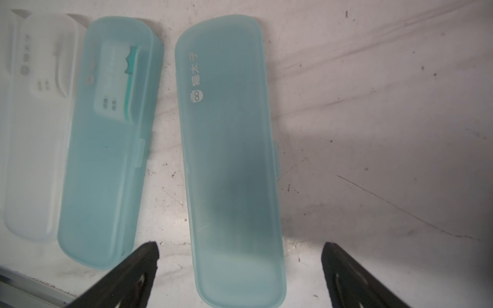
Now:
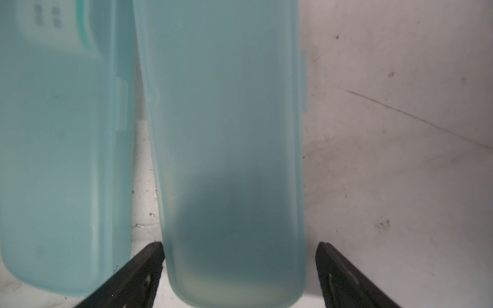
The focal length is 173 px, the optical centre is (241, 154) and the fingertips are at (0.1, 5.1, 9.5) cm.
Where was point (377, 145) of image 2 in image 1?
[355, 214]
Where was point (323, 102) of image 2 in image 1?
[320, 180]
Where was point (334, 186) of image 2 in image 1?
[325, 237]
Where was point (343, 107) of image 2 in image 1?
[334, 185]
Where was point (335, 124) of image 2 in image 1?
[328, 196]
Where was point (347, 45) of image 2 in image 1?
[337, 146]
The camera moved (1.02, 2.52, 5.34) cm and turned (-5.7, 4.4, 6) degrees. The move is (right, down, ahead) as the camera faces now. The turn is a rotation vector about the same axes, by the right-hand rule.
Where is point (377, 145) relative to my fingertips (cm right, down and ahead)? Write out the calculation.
In image 1: (355, 214)
Lens distortion: small
Without the rotation = (355, 214) rotated by (5.7, -4.4, -6) degrees = (339, 182)
Shift in x = 339 - 377 = -38 px
Pixels from centre = 339 - 241 = 98 px
Depth = (focal length × move right - pixels from centre × move ahead) / shift = (173 × 1.02 - 98 × 5.34) / (-38) = (176.46 - 523.32) / (-38) = -346.86 / (-38) = 9.1 cm
Right of the camera = (x - centre x) × depth / focal length = (377 - 241) × 9.1 / 173 = 7.2 cm
Down from the camera = (y - centre y) × depth / focal length = (145 - 154) × 9.1 / 173 = -0.5 cm
From the fingertips = (right, down, depth) - fingertips = (7.2, -0.5, 9.1) - (0.1, 5.1, 9.5) = (7.1, -5.6, -0.4) cm
Is that point where the fingertips would close? no
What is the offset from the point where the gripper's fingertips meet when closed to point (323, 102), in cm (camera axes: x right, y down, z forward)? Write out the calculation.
In image 1: (320, 180)
Lens distortion: small, but non-square pixels can throw off triangulation
Estimated depth ≈ 9.2 cm
Right of the camera ≈ 4.4 cm
Down from the camera ≈ -2.6 cm
From the fingertips = (right, down, depth) - fingertips = (4.4, -2.6, 9.2) - (0.1, 5.1, 9.5) = (4.3, -7.7, -0.3) cm
Is that point where the fingertips would close? no
